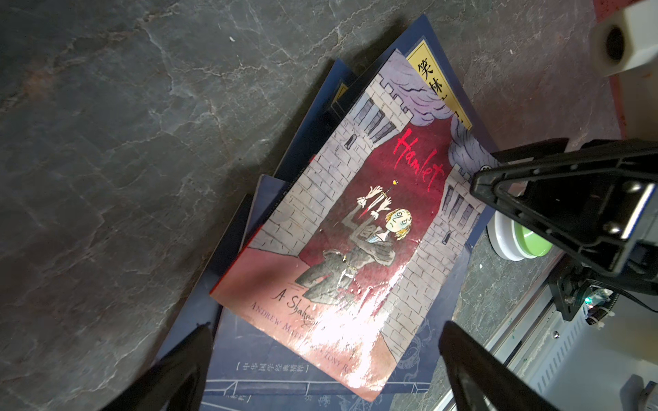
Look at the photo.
what correction lines the end effector up with the yellow label at pixel (x=421, y=60)? horizontal and vertical
Answer in mm. A rough figure will do. Leave out the unit. Use signs: + is right and up.
(85, 102)
remaining fingertip advance to the yellow label at pixel (x=421, y=60) (mm)? A rough figure will do. Leave out the unit.
176
How far in front of the tool tip does the cover at pixel (x=334, y=280) sit along the gripper's pointing direction, ignoring sideways offset (mm)? A rough figure will do. Leave out the unit.
54
